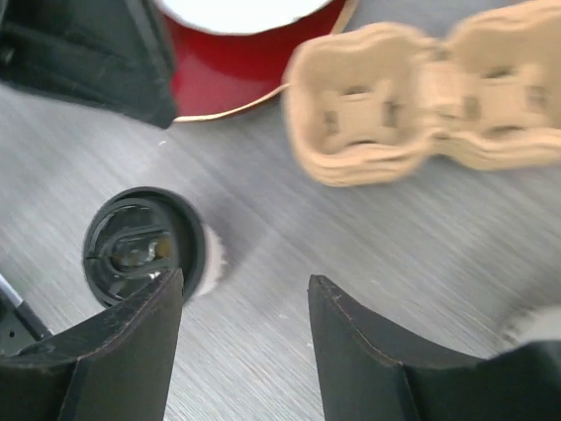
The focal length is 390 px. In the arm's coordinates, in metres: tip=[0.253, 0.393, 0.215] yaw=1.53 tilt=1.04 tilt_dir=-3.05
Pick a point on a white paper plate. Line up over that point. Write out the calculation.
White paper plate: at (220, 17)
Spot straight below the gripper: (294, 290)
Gap right in the picture ≈ -0.058 m
Gap up in the picture ≈ 0.236 m
Picture right, in the arm's axes = (cos(yaw), sin(yaw)) = (cos(1.53), sin(1.53)) = (0.041, 0.999)
Picture up, in the arm's axes = (-sin(yaw), cos(yaw)) = (-0.999, 0.041)
Move = gap right × picture right + gap up × picture up = -0.058 × (0.041, 0.999) + 0.236 × (-0.999, 0.041) = (-0.238, -0.048) m
New position = tip + move = (0.253, 0.393) + (-0.238, -0.048) = (0.015, 0.345) m
Distance to move = √((-0.238)² + (-0.048)²) = 0.243 m
Lined up already (within 0.02 m)? 0.243 ≥ 0.02, so no
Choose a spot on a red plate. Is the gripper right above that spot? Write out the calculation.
Red plate: at (226, 74)
Spot straight below the gripper: (294, 290)
Gap right in the picture ≈ -0.062 m
Gap up in the picture ≈ 0.206 m
Picture right, in the arm's axes = (cos(yaw), sin(yaw)) = (cos(1.53), sin(1.53)) = (0.041, 0.999)
Picture up, in the arm's axes = (-sin(yaw), cos(yaw)) = (-0.999, 0.041)
Move = gap right × picture right + gap up × picture up = -0.062 × (0.041, 0.999) + 0.206 × (-0.999, 0.041) = (-0.208, -0.053) m
New position = tip + move = (0.253, 0.393) + (-0.208, -0.053) = (0.045, 0.340) m
Distance to move = √((-0.208)² + (-0.053)²) = 0.215 m
Lined up (within 0.02 m)? 0.215 ≥ 0.02, so no
